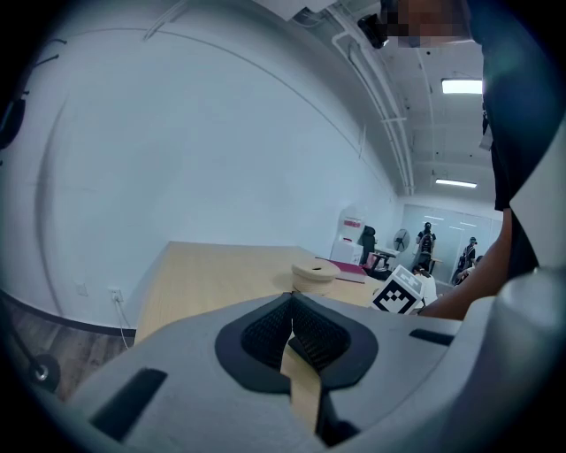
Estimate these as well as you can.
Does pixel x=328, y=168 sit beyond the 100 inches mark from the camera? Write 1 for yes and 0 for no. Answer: 0
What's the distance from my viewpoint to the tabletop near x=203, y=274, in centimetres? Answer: 42.5 centimetres
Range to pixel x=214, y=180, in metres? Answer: 0.716 metres
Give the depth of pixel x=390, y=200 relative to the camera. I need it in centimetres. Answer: 301.5 centimetres
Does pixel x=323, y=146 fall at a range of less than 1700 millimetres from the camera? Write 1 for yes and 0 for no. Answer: 1
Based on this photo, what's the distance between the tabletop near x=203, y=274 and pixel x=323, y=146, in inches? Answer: 56.2 inches
